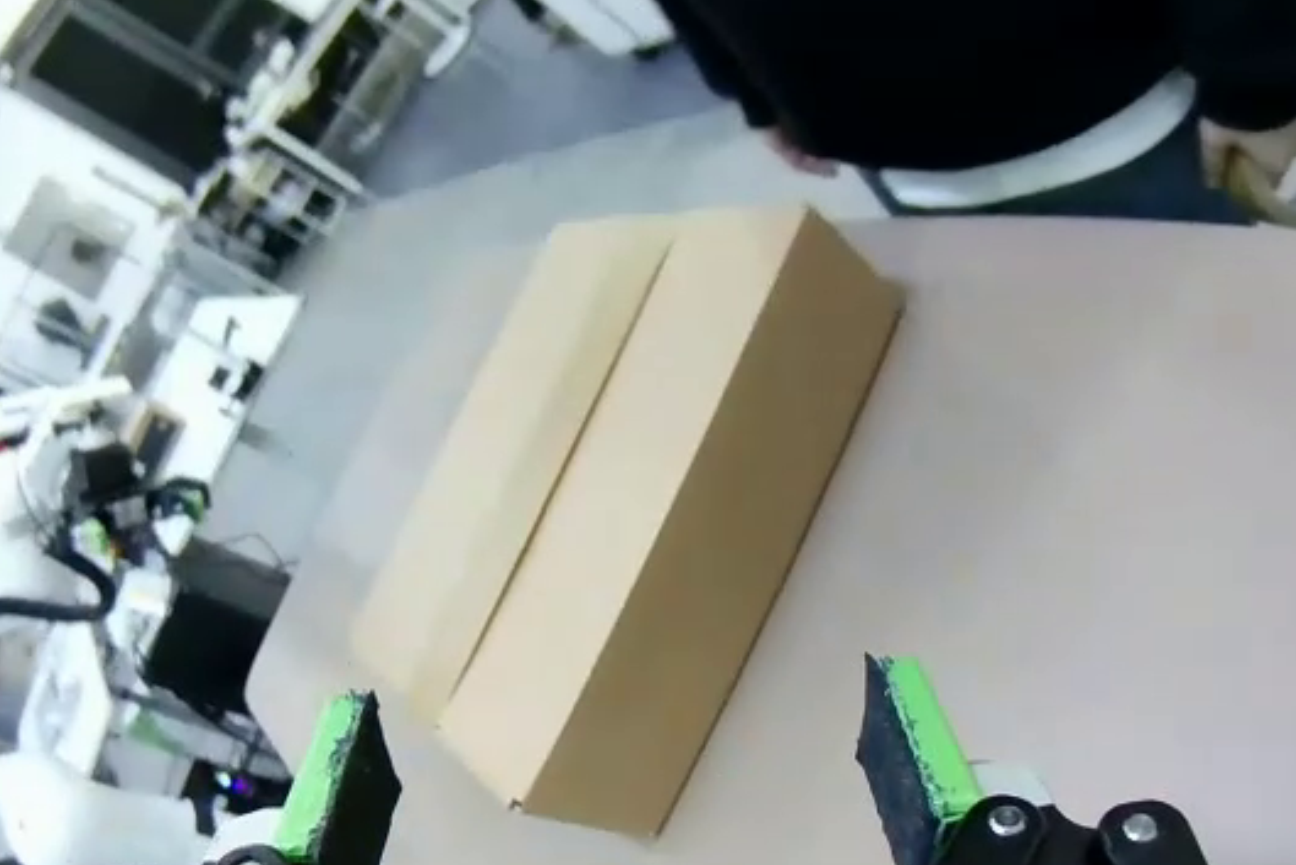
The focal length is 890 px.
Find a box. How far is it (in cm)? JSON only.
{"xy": [576, 586], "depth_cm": 45.6}
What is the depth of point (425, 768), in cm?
66.3
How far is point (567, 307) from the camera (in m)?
0.571
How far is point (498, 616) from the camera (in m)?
0.497
